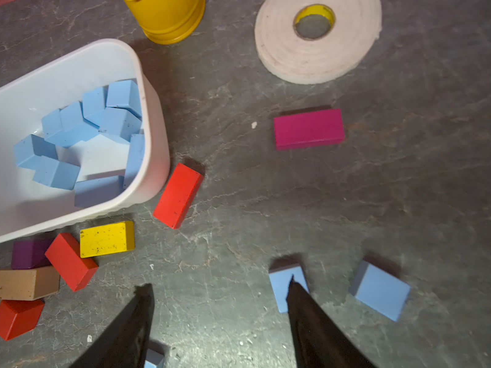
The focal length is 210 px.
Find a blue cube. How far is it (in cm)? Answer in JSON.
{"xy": [32, 147], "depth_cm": 25.2}
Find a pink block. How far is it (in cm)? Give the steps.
Position in the image: (308, 129)
Edges: (307, 112), (311, 146)
Apparent size = √((311 - 307)² + (146 - 112)²) = 34 px
True size ≈ 3.1 cm
Distance from the camera = focal length × true size / apparent size = 210 × 3.1 / 34 = 19.1 cm
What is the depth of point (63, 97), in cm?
25.5
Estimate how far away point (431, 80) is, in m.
0.19
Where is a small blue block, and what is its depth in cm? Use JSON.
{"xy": [96, 190], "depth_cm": 23.7}
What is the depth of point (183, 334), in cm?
20.5
